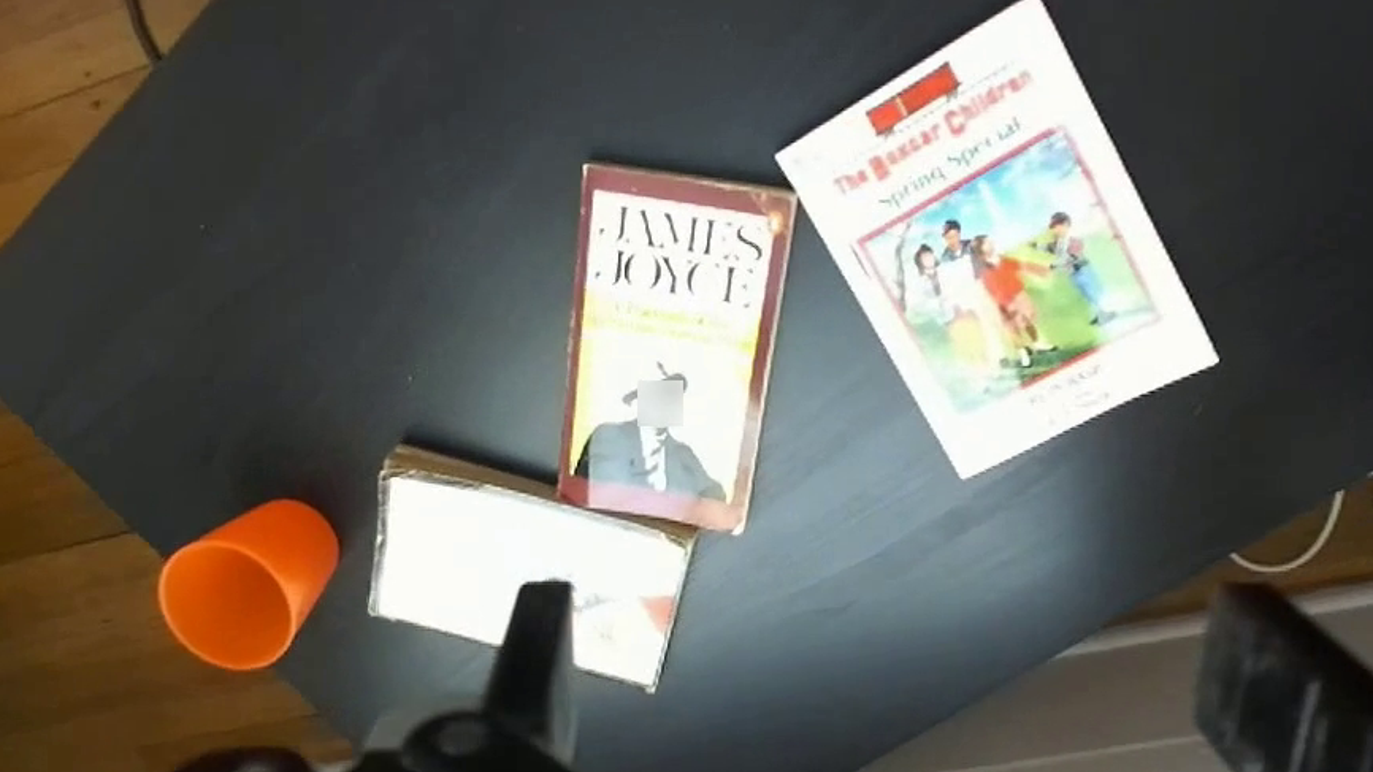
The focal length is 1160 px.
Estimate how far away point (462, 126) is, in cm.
58.4
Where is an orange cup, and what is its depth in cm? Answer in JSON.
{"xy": [237, 580], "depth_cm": 67.3}
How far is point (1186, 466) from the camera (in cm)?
59.6
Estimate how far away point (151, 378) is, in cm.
67.0
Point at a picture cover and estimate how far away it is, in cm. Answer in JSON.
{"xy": [963, 176], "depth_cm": 54.9}
